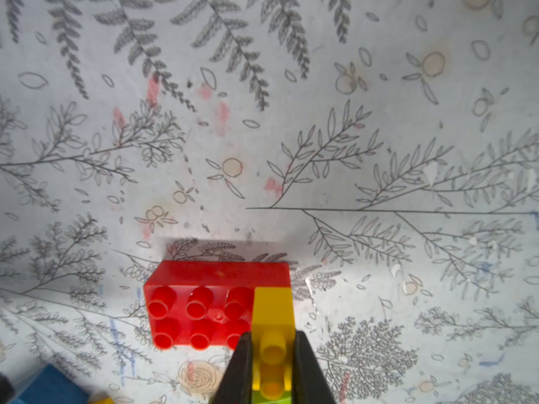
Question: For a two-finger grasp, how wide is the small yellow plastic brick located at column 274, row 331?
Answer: 1.4 cm

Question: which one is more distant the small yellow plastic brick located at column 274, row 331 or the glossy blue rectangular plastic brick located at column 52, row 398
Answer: the glossy blue rectangular plastic brick

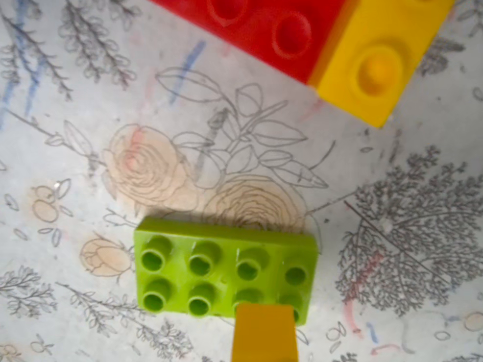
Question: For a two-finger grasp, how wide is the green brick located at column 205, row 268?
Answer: 3.2 cm

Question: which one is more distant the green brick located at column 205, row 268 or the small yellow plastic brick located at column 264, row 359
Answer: the green brick

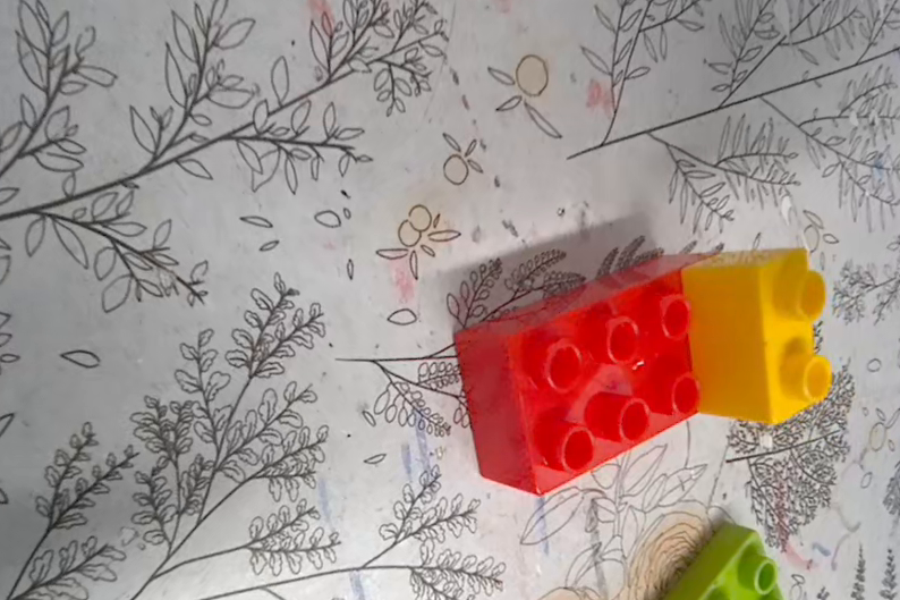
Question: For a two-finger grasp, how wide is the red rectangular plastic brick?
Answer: 3.3 cm

